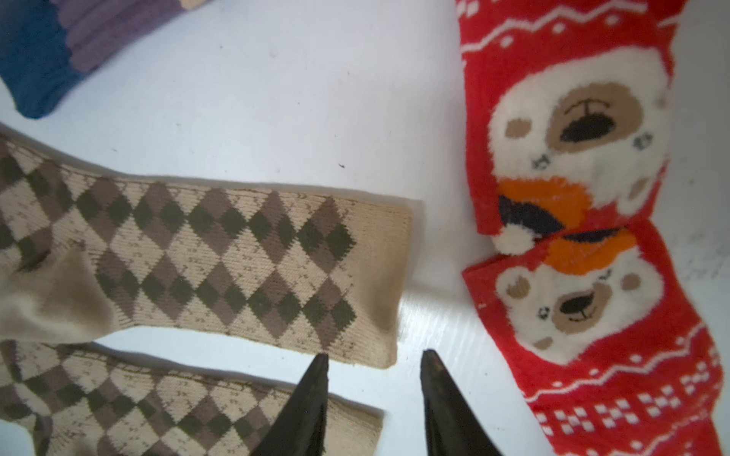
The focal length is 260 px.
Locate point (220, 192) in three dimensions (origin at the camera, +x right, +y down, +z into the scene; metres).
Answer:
(-0.069, -0.014, 0.120)

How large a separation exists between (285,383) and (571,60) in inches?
7.30

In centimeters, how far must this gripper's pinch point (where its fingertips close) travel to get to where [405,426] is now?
7.6

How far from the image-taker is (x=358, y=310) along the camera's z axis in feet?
0.415

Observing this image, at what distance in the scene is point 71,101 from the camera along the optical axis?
0.117 m

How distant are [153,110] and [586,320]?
21.5cm

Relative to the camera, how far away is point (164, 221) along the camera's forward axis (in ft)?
0.396

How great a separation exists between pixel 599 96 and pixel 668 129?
0.089 ft

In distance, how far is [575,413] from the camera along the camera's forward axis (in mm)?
122

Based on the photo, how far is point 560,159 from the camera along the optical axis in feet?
0.304

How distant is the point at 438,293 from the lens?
0.409 feet

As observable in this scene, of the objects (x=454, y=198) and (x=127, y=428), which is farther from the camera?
(x=127, y=428)

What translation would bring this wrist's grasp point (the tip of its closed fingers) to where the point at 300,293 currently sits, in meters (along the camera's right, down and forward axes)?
(-0.034, -0.019, 0.032)

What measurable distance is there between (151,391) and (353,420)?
11.5cm

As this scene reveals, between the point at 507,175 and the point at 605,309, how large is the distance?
75 mm

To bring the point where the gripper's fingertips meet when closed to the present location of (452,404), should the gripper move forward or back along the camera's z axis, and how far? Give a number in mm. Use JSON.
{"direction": "back", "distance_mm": 25}

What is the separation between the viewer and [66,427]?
0.150 meters

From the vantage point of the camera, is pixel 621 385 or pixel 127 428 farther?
pixel 127 428

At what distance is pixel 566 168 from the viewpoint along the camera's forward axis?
9.3 centimetres

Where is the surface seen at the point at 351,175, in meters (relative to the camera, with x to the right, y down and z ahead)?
(-0.007, -0.021, 0.115)

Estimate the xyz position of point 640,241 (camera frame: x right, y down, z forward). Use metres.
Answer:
(0.114, 0.006, 0.106)

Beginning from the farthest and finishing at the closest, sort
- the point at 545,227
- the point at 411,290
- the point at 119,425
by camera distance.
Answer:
the point at 119,425
the point at 411,290
the point at 545,227

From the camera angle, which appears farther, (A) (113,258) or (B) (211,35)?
(A) (113,258)

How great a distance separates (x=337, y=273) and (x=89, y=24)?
0.463 feet

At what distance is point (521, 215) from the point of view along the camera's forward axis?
0.103m

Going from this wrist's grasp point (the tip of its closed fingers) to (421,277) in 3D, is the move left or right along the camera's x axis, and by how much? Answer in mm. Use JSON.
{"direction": "right", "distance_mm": 26}

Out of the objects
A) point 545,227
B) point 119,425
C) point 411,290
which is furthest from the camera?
point 119,425
